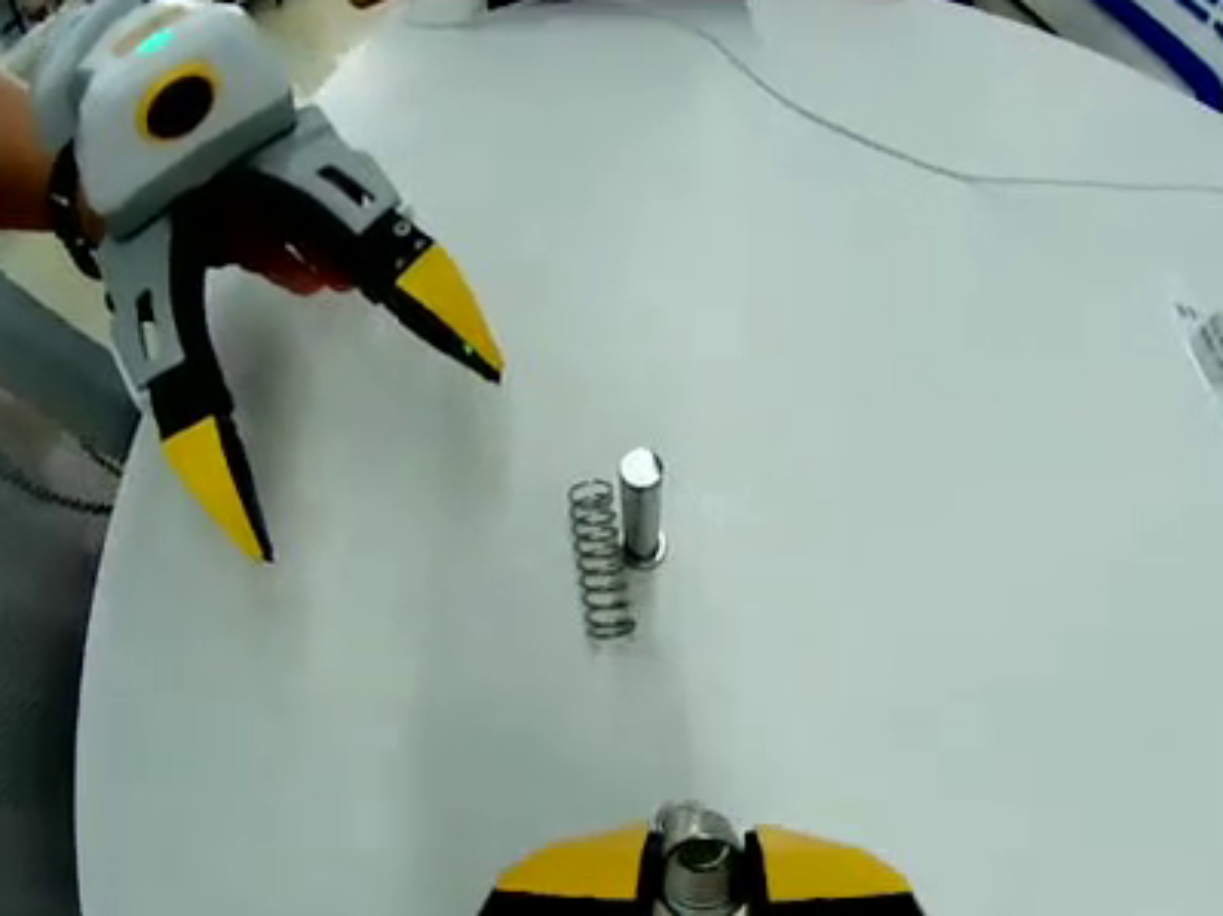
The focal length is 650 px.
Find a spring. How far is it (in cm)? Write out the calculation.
Position in the image: (593, 503)
Edge pixels: (588, 479), (611, 637)
Size in pixels = √((611 − 588)² + (637 − 479)²) = 160 px
Real size ≈ 5.6 cm
Depth = focal length × real size / size in pixels = 650 × 5.6 / 160 = 22.7 cm
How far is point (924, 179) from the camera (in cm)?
32.4
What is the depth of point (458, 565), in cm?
21.0
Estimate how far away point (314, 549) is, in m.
0.206
